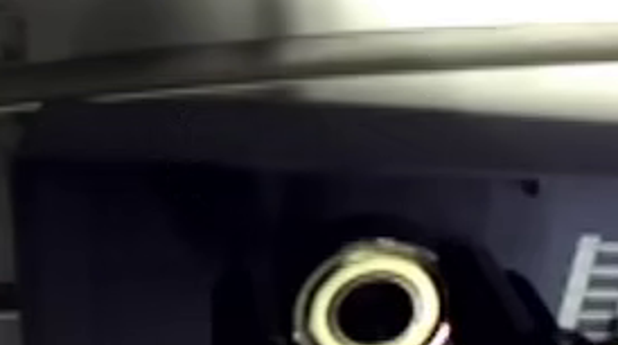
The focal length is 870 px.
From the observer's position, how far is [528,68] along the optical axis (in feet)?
0.577

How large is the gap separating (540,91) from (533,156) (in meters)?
0.026

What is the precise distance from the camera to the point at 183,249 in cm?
17.9

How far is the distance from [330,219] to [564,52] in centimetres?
6.2

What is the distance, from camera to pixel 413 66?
0.176 metres

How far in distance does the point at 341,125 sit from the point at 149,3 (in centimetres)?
4.3

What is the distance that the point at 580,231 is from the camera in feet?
0.609

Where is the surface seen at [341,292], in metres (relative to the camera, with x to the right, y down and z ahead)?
(0.007, 0.024, 0.175)

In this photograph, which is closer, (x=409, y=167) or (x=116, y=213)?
(x=409, y=167)

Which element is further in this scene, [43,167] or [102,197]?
[102,197]

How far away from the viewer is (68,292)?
171 millimetres

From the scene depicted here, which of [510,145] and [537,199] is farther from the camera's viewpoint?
[537,199]

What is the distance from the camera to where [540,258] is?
0.188m

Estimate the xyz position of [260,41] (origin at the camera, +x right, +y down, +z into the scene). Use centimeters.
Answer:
(-0.9, -2.6, 17.1)

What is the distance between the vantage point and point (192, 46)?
0.169 metres

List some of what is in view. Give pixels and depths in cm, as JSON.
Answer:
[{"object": "dark tray", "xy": [145, 217], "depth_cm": 17.5}, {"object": "bearing", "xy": [373, 316], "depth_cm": 18.0}]

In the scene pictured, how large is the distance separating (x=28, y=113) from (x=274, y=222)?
55 millimetres

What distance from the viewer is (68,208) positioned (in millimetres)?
166
